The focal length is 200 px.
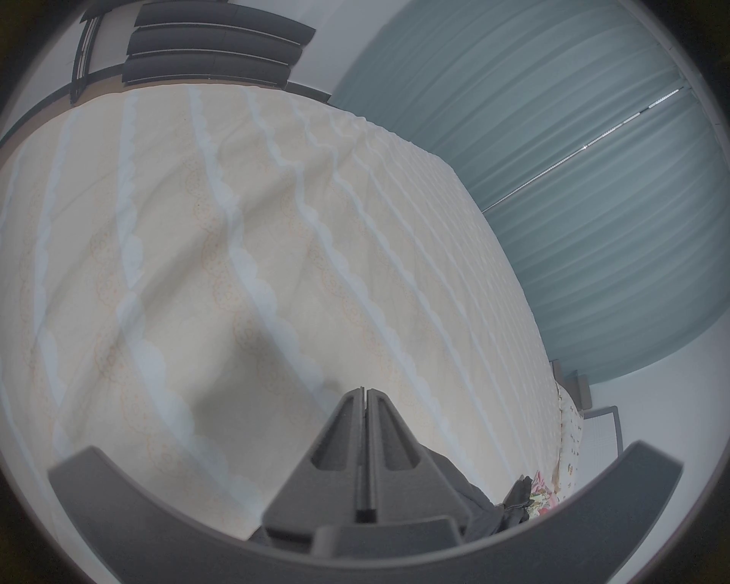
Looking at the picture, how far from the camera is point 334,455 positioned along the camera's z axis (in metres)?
0.051

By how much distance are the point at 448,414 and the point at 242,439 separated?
0.634 feet

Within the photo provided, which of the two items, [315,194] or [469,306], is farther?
[469,306]

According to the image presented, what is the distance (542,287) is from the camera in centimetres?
105.3

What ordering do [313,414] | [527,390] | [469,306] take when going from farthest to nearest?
[527,390], [469,306], [313,414]

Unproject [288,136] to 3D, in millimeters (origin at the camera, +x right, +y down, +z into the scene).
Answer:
(-89, -184, 187)

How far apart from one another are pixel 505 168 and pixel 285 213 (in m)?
1.398

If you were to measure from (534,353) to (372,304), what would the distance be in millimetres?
827

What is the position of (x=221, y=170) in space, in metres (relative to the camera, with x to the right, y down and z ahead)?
(-0.116, -0.099, 0.123)

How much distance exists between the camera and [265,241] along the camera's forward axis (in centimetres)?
13.1

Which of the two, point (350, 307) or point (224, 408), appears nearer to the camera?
point (224, 408)

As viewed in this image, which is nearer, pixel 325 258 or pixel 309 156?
pixel 325 258

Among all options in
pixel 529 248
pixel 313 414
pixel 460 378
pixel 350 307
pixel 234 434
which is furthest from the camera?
pixel 529 248

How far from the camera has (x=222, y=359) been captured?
3.53 inches

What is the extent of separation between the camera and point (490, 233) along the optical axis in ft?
2.608

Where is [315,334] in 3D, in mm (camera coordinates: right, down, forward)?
(-33, 29, 130)

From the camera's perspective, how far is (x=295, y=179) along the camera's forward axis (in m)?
0.170

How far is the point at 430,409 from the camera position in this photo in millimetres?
168

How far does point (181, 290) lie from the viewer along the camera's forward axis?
86 mm

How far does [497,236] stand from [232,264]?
1452 mm

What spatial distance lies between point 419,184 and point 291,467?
0.495 metres

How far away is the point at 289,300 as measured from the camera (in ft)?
0.418

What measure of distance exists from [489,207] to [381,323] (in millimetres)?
1345
